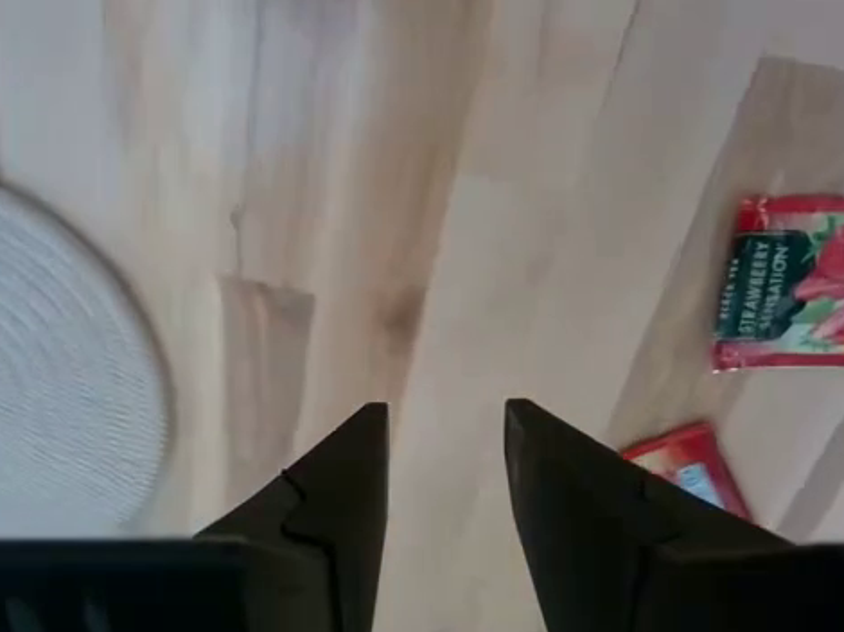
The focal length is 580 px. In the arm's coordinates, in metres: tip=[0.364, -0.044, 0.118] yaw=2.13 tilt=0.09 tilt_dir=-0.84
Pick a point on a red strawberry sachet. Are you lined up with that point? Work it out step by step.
Red strawberry sachet: pixel (837, 263)
Going straight down, the gripper lands at: (451, 264)
Error right in the picture ~ 0.141 m
Error up in the picture ~ 0.004 m
Picture right, in the arm's axes = (cos(yaw), sin(yaw)) = (cos(2.13), sin(2.13)) = (-0.531, 0.848)
Picture up, in the arm's axes = (-sin(yaw), cos(yaw)) = (-0.848, -0.531)
Move = error right * picture right + error up * picture up = 0.141 * (-0.531, 0.848) + 0.004 * (-0.848, -0.531) = (-0.078, 0.117) m
New position = tip + move = (0.364, -0.044) + (-0.078, 0.117) = (0.286, 0.073) m
Distance to move = sqrt((-0.078)**2 + 0.117**2) = 0.141 m
Lined up (within 0.02 m)? 0.141 >= 0.02, so no
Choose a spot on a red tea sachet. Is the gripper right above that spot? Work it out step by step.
Red tea sachet: pixel (677, 456)
Going straight down, the gripper lands at: (451, 264)
Error right in the picture ~ 0.100 m
Error up in the picture ~ -0.085 m
Picture right, in the arm's axes = (cos(yaw), sin(yaw)) = (cos(2.13), sin(2.13)) = (-0.531, 0.848)
Picture up, in the arm's axes = (-sin(yaw), cos(yaw)) = (-0.848, -0.531)
Move = error right * picture right + error up * picture up = 0.100 * (-0.531, 0.848) + (-0.085) * (-0.848, -0.531) = (0.019, 0.130) m
New position = tip + move = (0.364, -0.044) + (0.019, 0.130) = (0.383, 0.086) m
Distance to move = sqrt(0.019**2 + 0.130**2) = 0.131 m
Lined up (within 0.02 m)? 0.131 >= 0.02, so no
